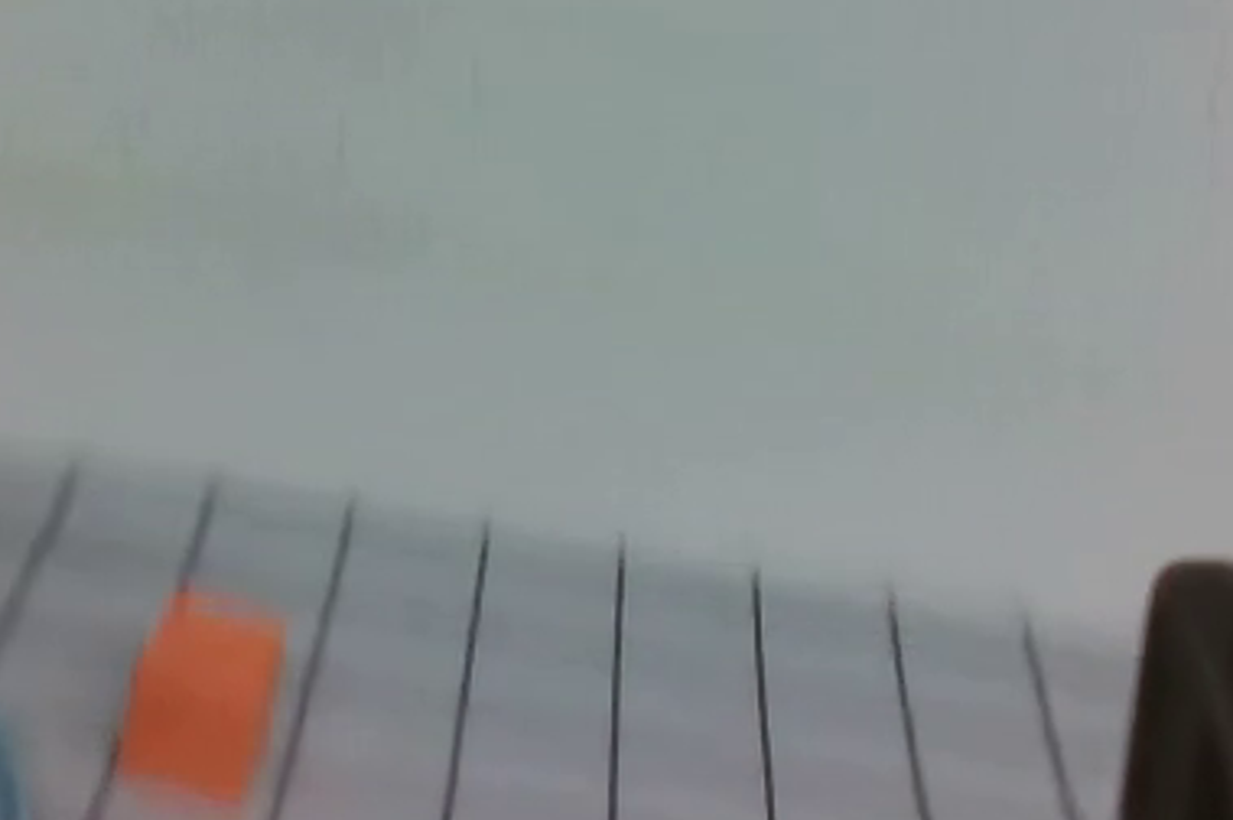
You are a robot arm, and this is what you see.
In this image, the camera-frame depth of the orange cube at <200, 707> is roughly 0.546 m.
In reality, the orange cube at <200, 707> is 0.040 m wide.
